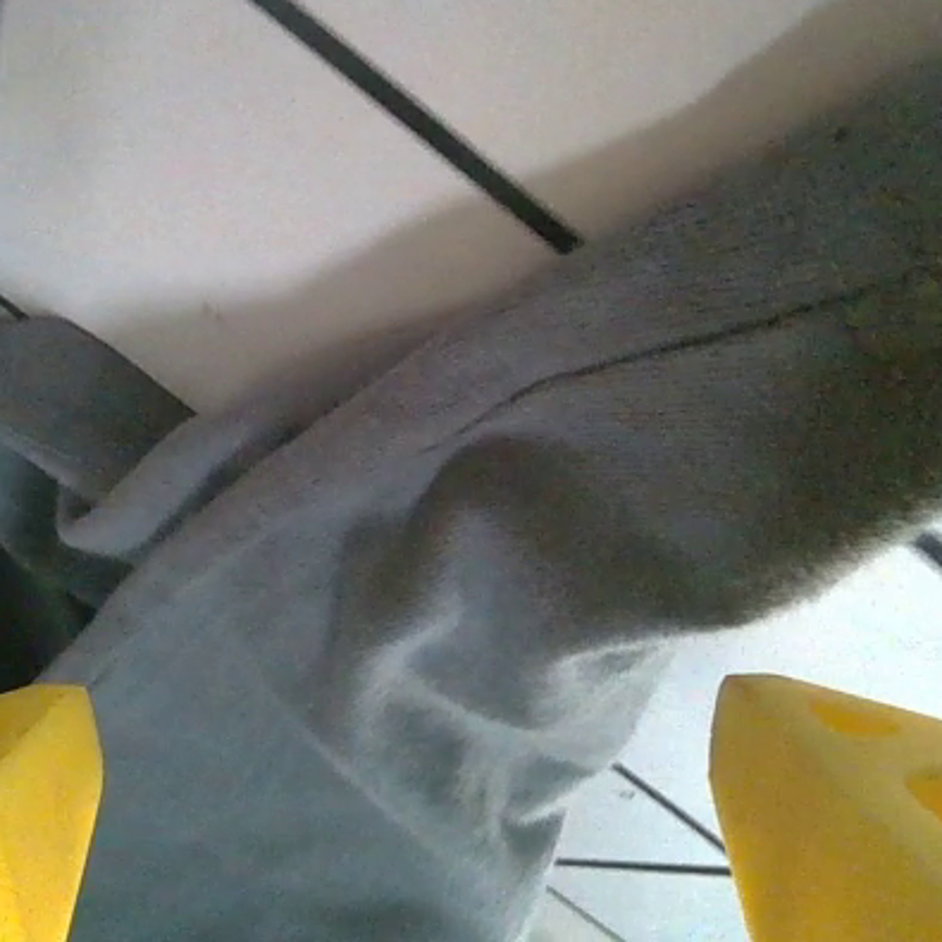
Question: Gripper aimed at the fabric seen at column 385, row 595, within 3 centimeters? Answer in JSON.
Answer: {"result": true}

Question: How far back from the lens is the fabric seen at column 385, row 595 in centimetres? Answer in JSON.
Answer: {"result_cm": 13.1}

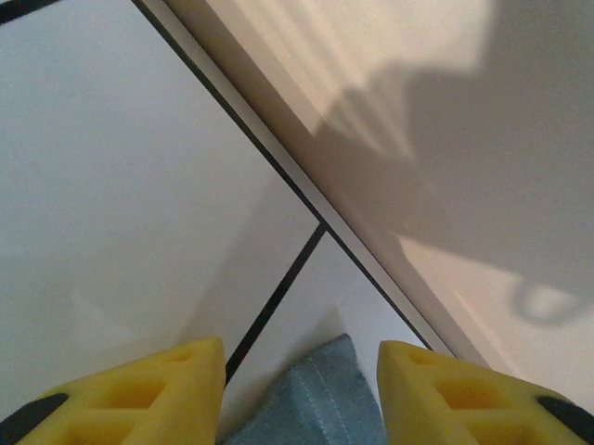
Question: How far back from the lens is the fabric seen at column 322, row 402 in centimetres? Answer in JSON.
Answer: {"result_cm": 11.9}

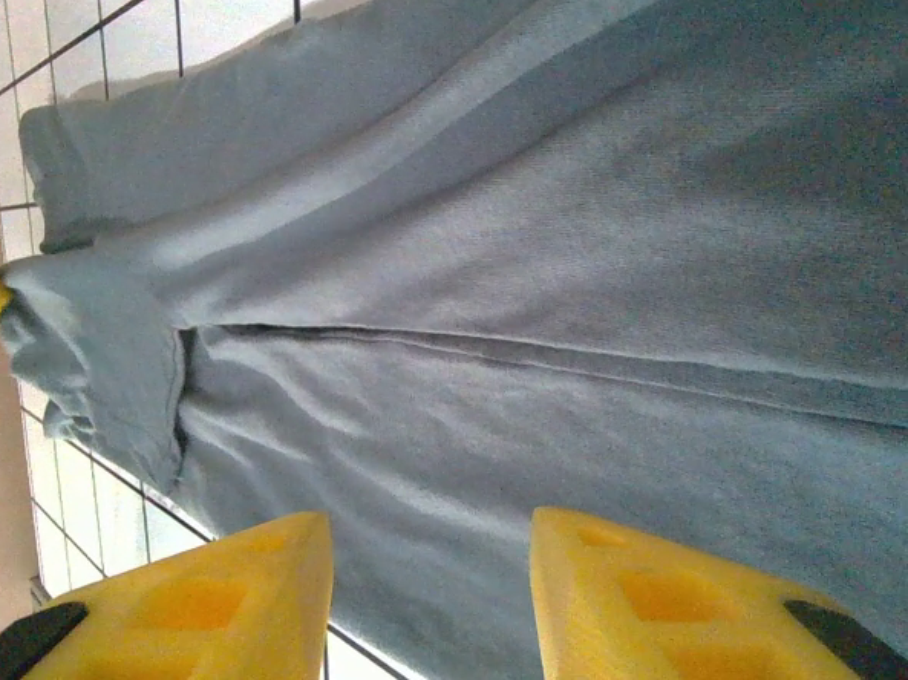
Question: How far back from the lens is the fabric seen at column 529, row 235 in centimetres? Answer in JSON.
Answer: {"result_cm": 16.7}

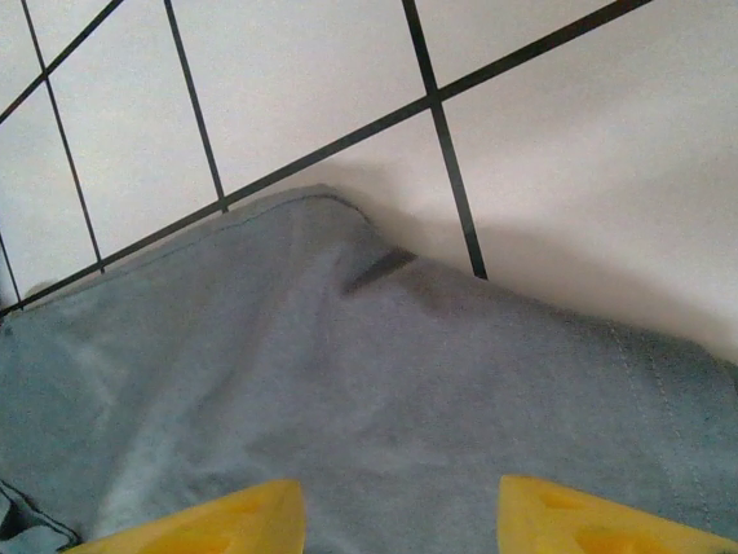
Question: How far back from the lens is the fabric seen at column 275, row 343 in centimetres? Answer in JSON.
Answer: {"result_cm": 20.4}

